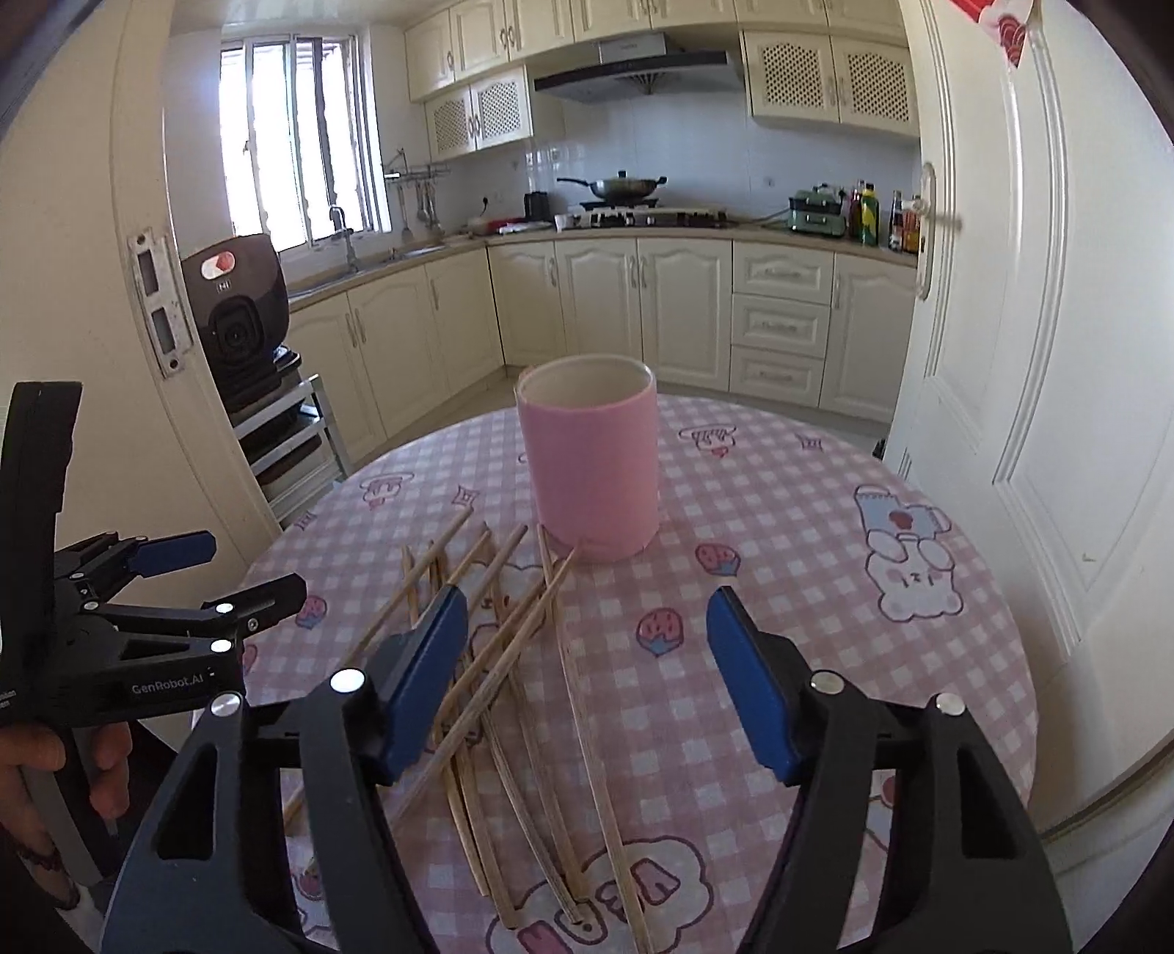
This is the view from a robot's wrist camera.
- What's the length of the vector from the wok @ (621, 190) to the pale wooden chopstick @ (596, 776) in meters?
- 2.177 m
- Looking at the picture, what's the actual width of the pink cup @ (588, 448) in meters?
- 0.074 m
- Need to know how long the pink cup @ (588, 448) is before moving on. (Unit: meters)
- 0.130 m
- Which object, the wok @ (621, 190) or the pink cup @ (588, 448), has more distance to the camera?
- the wok
